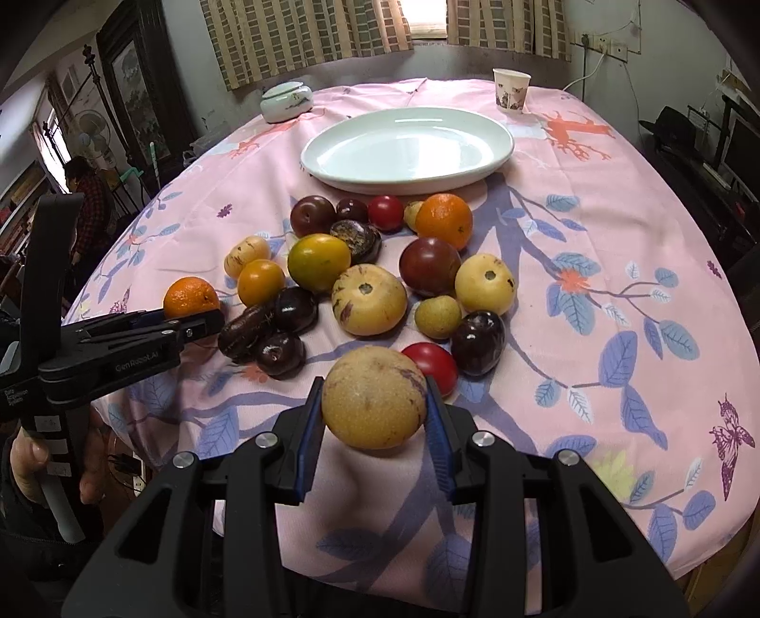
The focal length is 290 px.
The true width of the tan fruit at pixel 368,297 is 4.4 cm.
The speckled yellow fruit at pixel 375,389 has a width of 3.8 cm.
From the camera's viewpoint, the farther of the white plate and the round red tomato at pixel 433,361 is the white plate.
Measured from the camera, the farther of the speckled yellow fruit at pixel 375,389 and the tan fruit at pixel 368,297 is the tan fruit.
